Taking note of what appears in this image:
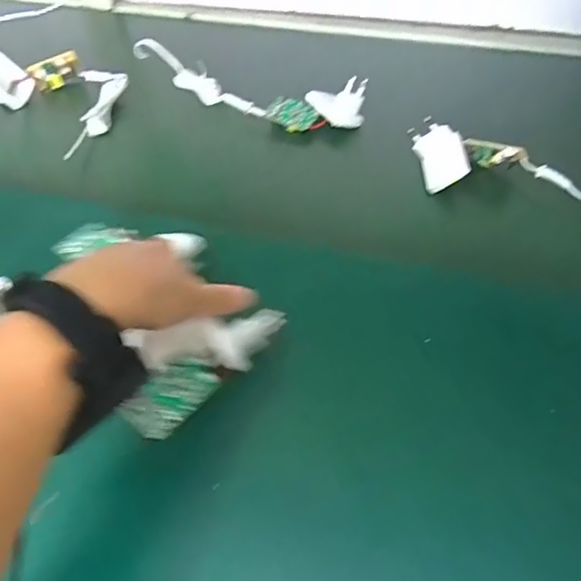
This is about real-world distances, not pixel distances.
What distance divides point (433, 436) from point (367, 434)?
0.198ft

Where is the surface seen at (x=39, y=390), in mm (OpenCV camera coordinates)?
(-111, 44, 234)

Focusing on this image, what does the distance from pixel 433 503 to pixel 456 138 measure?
0.33 m

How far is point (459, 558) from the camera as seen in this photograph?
1.457ft

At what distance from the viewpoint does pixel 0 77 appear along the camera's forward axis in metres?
0.60

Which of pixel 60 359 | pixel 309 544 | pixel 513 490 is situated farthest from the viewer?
pixel 309 544

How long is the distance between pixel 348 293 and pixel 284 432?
0.15 metres

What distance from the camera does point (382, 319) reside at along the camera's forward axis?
1.631 feet

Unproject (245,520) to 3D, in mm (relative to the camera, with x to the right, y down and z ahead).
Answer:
(-41, 209, 480)

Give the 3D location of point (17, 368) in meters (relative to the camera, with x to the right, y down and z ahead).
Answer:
(-0.118, 0.034, 0.229)

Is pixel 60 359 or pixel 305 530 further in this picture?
pixel 305 530

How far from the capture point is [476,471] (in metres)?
0.45

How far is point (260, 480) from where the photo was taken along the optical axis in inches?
19.44

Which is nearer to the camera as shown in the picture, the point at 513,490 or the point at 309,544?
the point at 513,490

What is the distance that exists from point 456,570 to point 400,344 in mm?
194

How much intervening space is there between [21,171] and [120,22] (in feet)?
0.99

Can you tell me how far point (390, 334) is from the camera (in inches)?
19.44

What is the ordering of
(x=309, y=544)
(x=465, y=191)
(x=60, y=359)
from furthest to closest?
(x=465, y=191) > (x=309, y=544) > (x=60, y=359)

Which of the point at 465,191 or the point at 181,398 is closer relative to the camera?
the point at 181,398

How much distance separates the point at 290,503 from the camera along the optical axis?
48.8cm

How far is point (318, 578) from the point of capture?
0.47m

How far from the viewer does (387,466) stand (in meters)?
0.48

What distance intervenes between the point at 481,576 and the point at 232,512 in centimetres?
21.8
